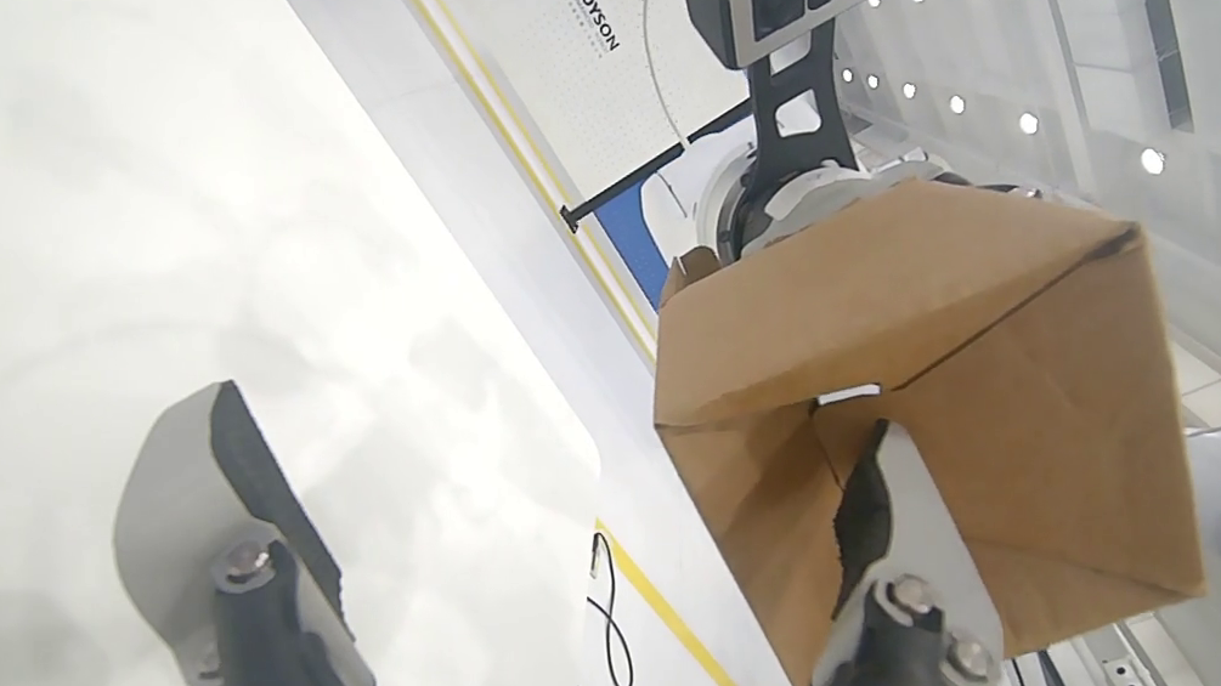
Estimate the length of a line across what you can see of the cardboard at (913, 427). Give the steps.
Physical size ≈ 8.1 cm
Edges: (679, 474), (1174, 375)
Size in pixels = √((1174 - 679)² + (474 - 375)²) = 505 px
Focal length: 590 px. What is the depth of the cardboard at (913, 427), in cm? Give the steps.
Depth = focal length × physical size / size in pixels = 590 × 8.1 / 505 = 9.5 cm
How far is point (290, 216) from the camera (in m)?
0.376
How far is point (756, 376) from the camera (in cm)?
9.9
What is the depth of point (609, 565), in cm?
192.8
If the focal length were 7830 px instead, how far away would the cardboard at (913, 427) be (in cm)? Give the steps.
Depth = focal length × physical size / size in pixels = 7830 × 8.1 / 505 = 125.6 cm
